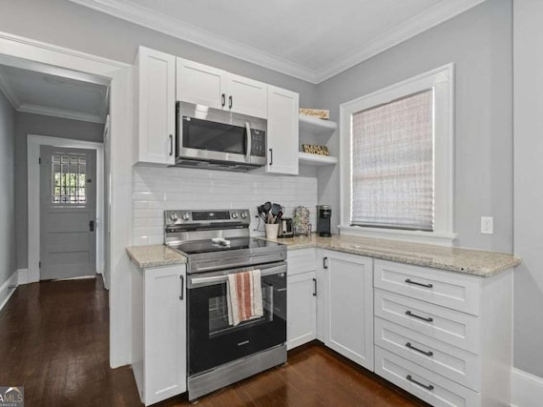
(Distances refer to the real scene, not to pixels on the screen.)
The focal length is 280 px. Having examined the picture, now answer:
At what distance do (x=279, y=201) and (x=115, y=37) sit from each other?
2032mm

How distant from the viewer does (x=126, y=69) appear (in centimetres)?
221

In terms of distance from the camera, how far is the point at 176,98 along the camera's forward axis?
2126 mm

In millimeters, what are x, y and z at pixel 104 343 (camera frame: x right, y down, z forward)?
(-1526, 1281, 2549)

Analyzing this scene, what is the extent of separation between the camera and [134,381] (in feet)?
6.60

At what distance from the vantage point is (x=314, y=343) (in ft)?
8.38

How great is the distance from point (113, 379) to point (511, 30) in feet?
12.1

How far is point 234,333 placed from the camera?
6.44 ft

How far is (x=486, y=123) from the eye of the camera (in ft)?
6.62

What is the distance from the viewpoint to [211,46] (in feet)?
8.64

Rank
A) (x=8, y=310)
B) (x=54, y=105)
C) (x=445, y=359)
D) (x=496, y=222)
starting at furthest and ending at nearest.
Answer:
(x=54, y=105)
(x=8, y=310)
(x=496, y=222)
(x=445, y=359)

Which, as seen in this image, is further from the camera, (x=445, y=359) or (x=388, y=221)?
(x=388, y=221)

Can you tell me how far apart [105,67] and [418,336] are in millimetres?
2906

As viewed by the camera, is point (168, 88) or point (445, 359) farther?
point (168, 88)

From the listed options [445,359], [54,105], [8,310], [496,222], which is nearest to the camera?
[445,359]

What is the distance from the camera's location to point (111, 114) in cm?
219

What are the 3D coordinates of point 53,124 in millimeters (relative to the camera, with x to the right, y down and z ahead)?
(-3506, -1275, 4488)

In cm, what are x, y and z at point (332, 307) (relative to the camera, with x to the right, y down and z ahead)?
(51, 87, 237)

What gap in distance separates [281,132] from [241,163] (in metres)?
0.55

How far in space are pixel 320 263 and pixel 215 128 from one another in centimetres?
145

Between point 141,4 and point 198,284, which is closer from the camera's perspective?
point 198,284

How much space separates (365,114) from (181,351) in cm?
261

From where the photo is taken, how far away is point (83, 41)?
2065mm
